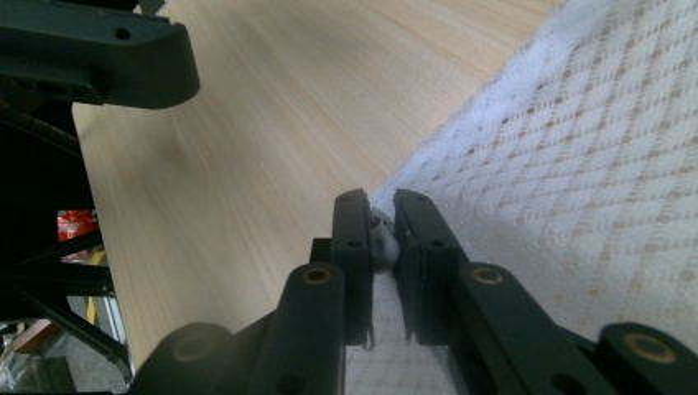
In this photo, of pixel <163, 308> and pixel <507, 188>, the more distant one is pixel <163, 308>.
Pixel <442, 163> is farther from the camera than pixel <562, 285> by 0.026m.
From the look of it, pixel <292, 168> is 0.151m from the camera.
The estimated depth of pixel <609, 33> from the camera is 0.102m.
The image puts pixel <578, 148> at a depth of 0.099m.
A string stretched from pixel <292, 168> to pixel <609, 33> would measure 0.116m.
